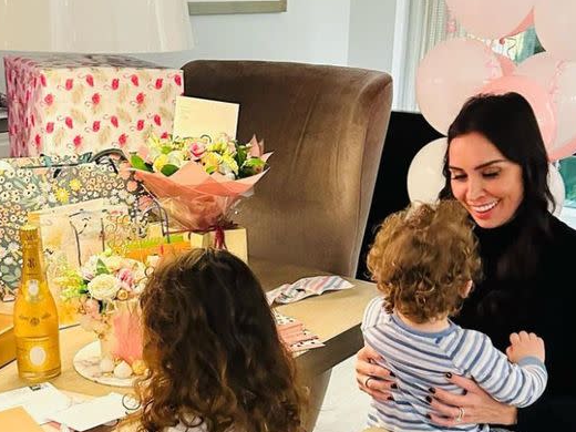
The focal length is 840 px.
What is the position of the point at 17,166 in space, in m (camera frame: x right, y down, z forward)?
(-0.54, -0.10, 1.66)

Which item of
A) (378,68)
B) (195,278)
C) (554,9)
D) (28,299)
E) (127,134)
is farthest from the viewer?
(378,68)

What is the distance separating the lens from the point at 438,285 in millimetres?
1368

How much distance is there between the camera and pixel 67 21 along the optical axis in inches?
42.8

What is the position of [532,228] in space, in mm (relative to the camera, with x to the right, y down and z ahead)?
(461, 24, 1621)

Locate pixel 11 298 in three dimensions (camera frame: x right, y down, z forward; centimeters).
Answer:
(-55, 16, 164)

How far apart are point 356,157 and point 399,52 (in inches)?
104

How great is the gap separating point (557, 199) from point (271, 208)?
0.81 m

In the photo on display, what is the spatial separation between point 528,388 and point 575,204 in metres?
3.54

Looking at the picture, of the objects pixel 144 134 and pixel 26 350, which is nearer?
pixel 26 350

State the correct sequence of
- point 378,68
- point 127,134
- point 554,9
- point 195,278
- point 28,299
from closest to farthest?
point 195,278
point 28,299
point 127,134
point 554,9
point 378,68

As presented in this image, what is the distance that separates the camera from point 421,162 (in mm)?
2556

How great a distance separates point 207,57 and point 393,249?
2.65 metres

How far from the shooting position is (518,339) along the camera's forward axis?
1535mm

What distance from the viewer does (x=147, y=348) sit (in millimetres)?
1124

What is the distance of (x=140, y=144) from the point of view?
6.58ft

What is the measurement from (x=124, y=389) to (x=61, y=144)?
718 mm

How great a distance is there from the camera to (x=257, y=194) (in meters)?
2.39

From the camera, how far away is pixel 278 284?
1.86 meters

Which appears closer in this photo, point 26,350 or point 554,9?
point 26,350

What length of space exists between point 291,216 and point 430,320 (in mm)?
959

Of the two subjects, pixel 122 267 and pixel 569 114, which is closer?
pixel 122 267

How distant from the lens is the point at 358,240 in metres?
2.26
